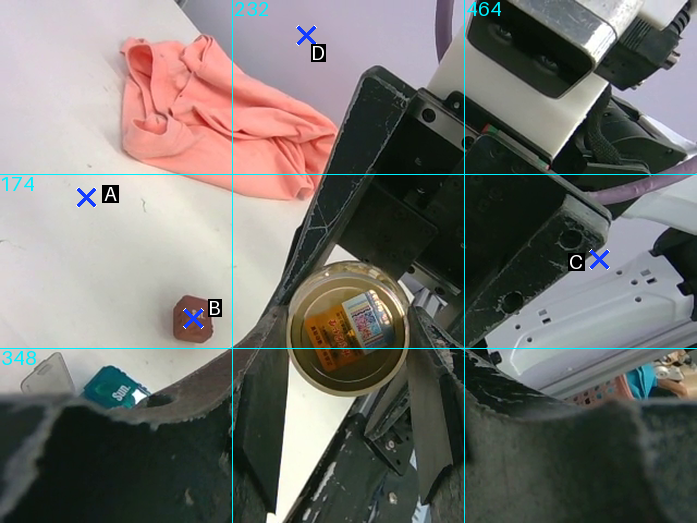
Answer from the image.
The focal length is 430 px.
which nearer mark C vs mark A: mark A
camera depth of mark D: 73.2 cm
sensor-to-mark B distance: 36.7 cm
